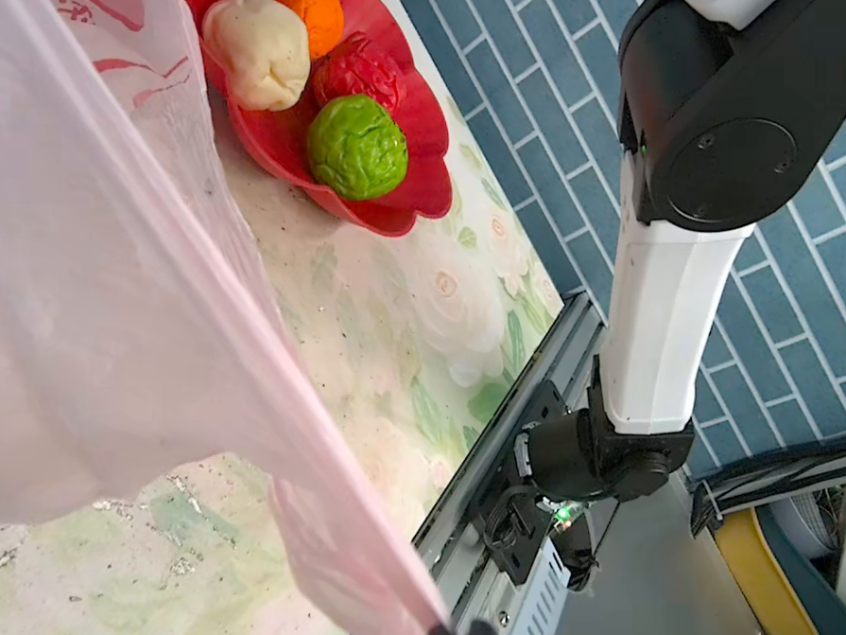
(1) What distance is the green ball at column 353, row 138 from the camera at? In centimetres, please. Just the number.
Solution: 44
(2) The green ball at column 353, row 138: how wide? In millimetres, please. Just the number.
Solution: 69
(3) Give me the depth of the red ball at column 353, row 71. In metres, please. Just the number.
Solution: 0.49
